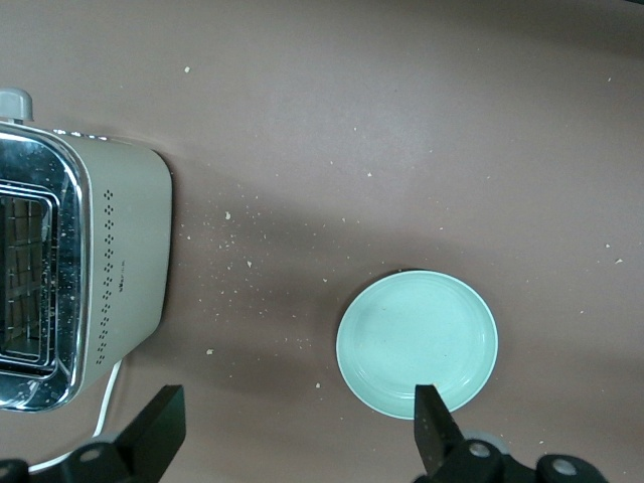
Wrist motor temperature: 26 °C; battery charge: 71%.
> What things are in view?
A toaster with a white cord, a light turquoise plate, scattered crumbs and two black gripper fingers are in view.
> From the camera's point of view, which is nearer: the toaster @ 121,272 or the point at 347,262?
toaster @ 121,272
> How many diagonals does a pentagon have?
A pentagon has five diagonals.
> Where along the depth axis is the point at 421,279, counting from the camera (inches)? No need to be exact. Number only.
19
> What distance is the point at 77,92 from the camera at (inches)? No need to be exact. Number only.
18
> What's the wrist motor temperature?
The wrist motor temperature is 26 °C.
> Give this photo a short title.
Toaster and Plate on a Crumb-Strewn Surface
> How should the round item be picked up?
Grip it by the rim.
